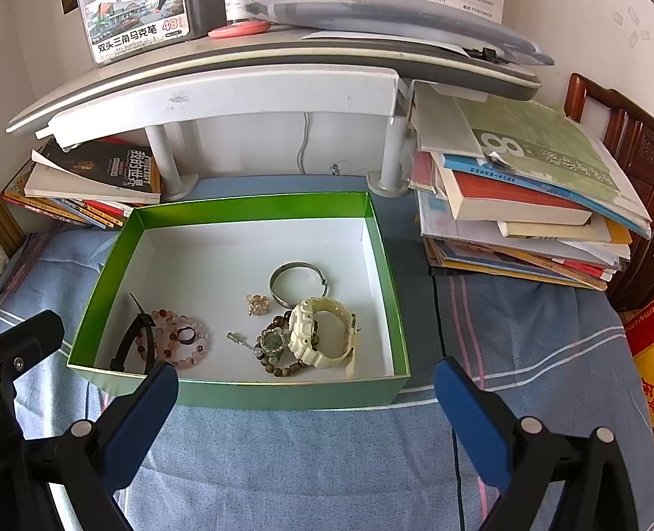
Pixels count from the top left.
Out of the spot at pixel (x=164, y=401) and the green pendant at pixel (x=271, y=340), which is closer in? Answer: the spot at pixel (x=164, y=401)
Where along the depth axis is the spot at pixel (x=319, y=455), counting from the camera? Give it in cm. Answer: approx. 21.5 cm
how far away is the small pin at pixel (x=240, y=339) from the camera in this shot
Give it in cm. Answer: approx. 28.1 cm
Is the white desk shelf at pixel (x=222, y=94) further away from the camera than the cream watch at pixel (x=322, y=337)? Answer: no
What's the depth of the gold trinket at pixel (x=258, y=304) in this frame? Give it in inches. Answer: approx. 11.8 in
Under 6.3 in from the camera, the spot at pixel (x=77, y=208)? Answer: no
